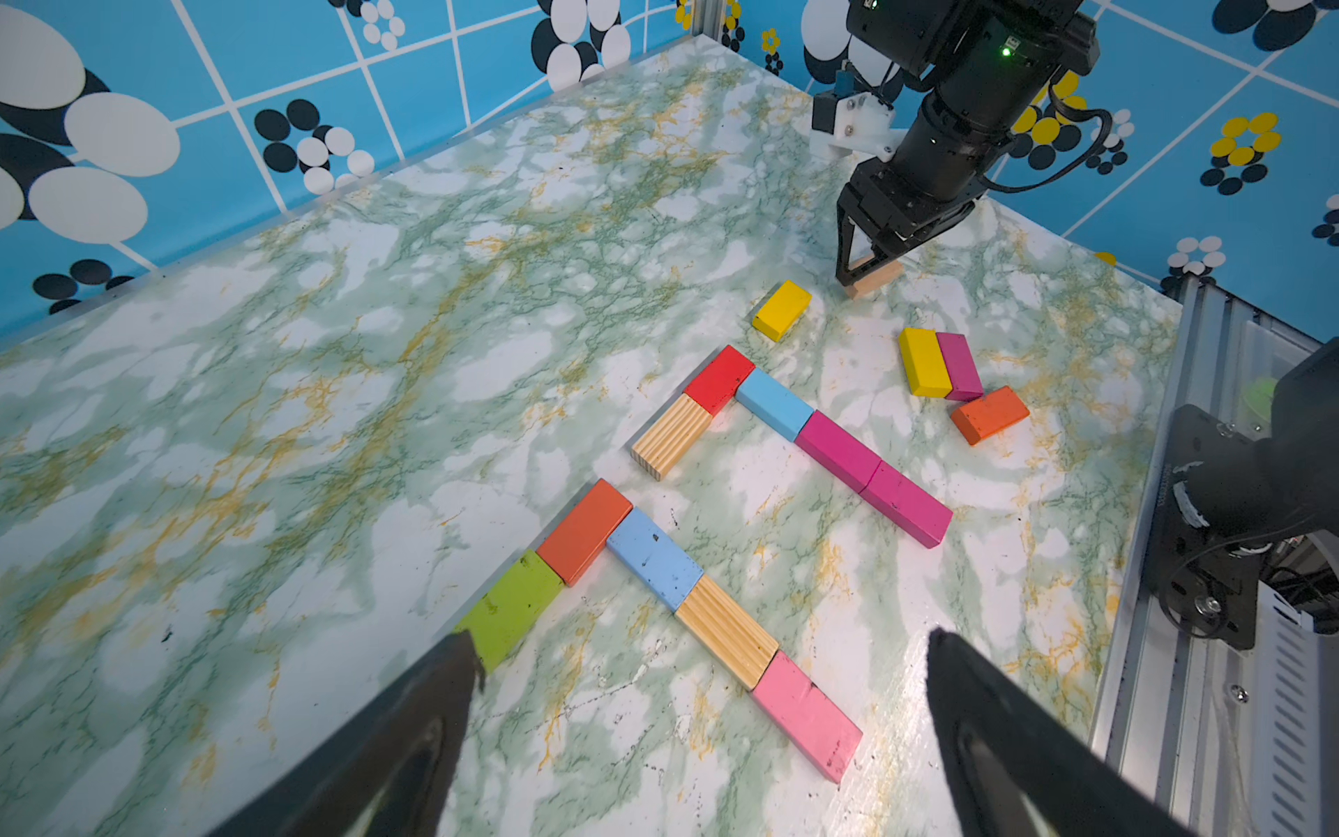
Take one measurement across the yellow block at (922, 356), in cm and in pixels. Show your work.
Physical span ≈ 6.3 cm
Opposite edges: (915, 328), (934, 396)
Span in pixels = √((934 − 915)² + (396 − 328)²) = 71 px
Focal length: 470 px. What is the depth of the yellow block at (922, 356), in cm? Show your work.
Depth = focal length × physical span / span in pixels = 470 × 6.3 / 71 = 41.7 cm
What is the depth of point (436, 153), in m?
0.495
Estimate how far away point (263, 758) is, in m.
0.241
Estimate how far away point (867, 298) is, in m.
0.466
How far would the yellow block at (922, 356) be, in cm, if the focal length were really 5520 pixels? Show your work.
Depth = focal length × physical span / span in pixels = 5520 × 6.3 / 71 = 489.8 cm
